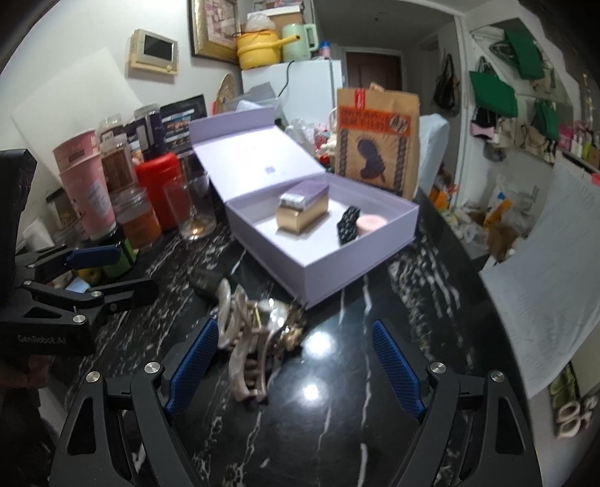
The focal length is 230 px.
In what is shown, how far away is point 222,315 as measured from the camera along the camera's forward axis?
7.98 inches

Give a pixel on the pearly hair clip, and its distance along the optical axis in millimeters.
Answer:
[249,337], 176 millimeters

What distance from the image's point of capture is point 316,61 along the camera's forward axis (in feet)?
2.71

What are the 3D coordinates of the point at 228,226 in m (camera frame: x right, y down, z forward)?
(-0.128, -0.055, 0.424)

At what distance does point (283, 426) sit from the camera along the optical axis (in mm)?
149

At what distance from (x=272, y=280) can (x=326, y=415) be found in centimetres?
18.0

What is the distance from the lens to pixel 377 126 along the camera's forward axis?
34.4 cm

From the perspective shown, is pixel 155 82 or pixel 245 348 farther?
pixel 155 82

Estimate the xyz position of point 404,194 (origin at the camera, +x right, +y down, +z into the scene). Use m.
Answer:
(0.199, -0.113, 0.381)

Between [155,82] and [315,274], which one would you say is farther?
[155,82]

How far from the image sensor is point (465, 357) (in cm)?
17.1

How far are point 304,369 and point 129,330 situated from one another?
8.92 inches

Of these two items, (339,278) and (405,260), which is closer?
(339,278)

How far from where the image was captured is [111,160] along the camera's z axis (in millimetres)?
290

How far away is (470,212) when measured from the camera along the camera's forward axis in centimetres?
164.2

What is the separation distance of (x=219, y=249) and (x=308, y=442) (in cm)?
30.7

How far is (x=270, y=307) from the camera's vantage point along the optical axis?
19.4cm
